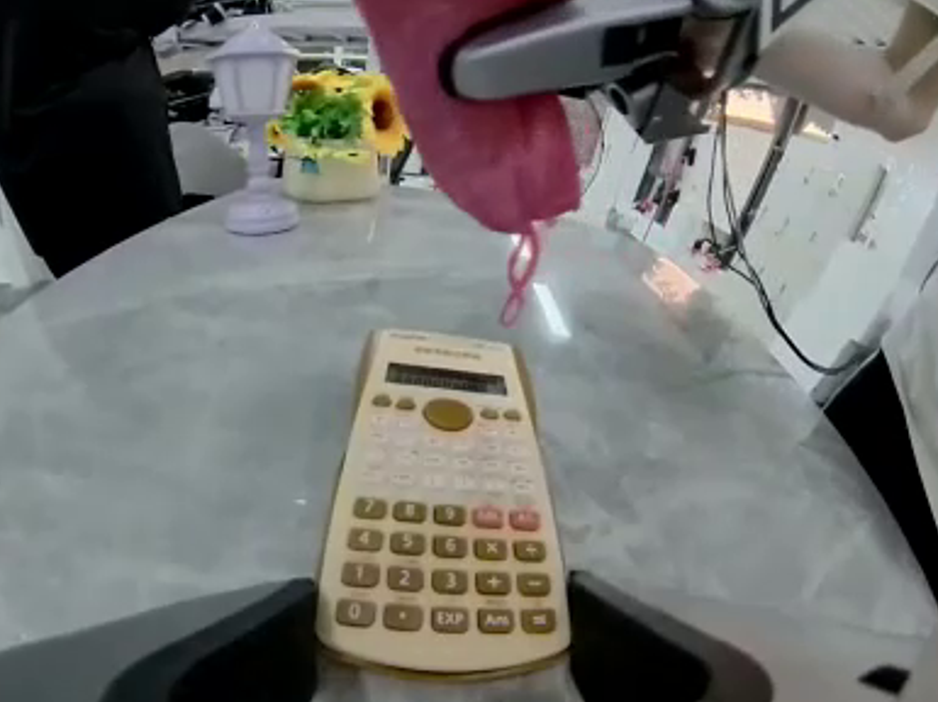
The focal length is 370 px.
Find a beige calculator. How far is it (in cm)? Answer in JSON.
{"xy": [442, 569], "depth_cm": 9.9}
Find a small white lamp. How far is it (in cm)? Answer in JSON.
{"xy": [252, 101], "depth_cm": 24.1}
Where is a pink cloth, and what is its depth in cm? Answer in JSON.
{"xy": [503, 157], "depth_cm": 14.7}
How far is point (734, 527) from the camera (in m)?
0.142
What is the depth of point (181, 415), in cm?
14.7
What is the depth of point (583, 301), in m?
0.299
